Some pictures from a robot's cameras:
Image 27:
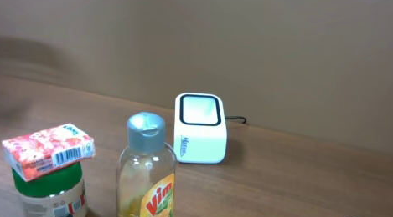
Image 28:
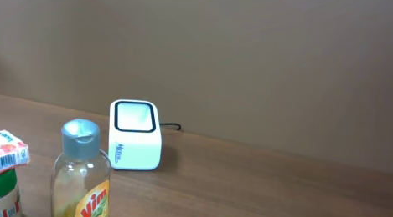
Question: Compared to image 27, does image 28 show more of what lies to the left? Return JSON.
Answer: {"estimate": "no"}

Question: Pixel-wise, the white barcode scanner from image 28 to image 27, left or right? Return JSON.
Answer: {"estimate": "right"}

